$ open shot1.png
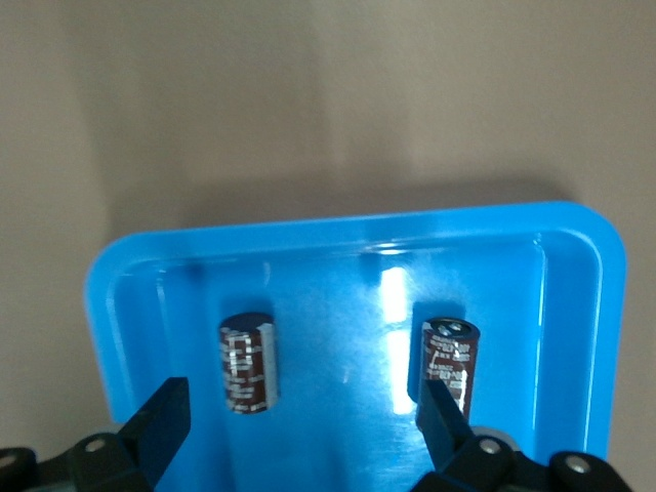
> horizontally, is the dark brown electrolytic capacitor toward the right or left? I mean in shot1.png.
Right.
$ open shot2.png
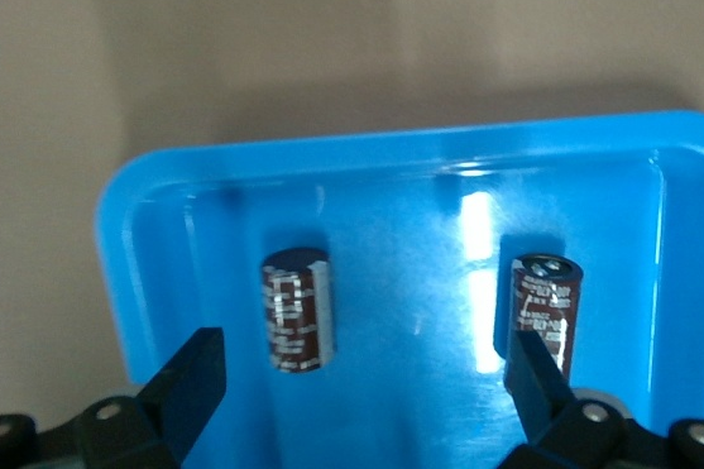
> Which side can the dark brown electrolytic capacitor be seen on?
Right.
